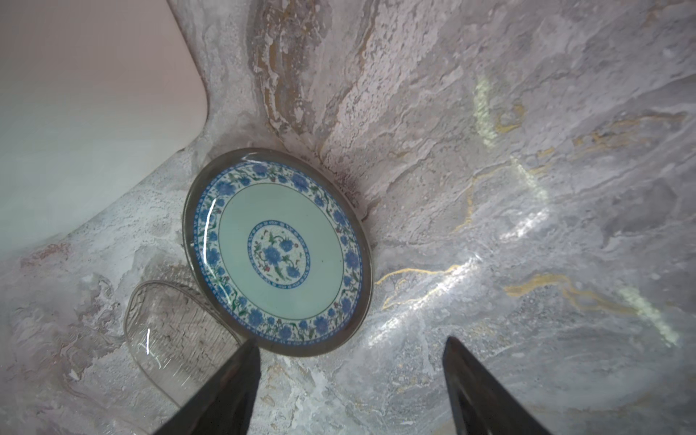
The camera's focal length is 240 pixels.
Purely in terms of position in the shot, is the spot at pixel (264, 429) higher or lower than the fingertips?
In the shot, the spot at pixel (264, 429) appears lower than the fingertips.

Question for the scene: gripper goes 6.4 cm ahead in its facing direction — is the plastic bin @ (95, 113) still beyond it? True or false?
true

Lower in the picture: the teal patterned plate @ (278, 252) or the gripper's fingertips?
In the picture, the gripper's fingertips appear lower than the teal patterned plate @ (278, 252).

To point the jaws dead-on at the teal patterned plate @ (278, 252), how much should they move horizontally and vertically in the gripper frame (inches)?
It's 2.2 in to the left and 0.9 in down.

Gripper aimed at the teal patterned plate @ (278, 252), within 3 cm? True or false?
false

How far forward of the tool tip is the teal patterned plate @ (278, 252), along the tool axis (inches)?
Approx. 3.7 in.

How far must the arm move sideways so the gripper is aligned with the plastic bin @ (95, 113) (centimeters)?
21.2 cm to the left, approximately.

